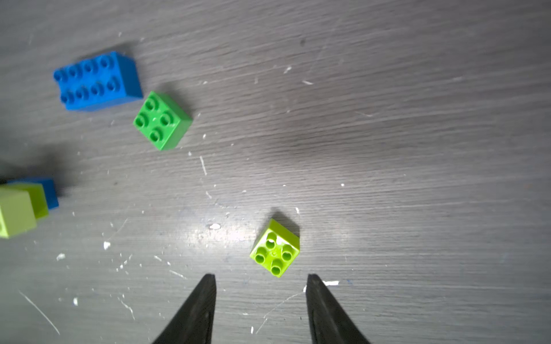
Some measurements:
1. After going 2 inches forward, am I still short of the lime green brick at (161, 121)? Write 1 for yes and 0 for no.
1
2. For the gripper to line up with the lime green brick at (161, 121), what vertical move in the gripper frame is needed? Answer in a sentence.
That's 2.1 inches up, gripper frame.
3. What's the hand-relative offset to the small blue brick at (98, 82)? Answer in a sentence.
The fingertips need to go 5.5 inches to the left, 3.1 inches up and 4.4 inches forward.
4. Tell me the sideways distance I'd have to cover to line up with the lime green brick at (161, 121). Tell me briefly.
Close to 3.3 inches to the left.
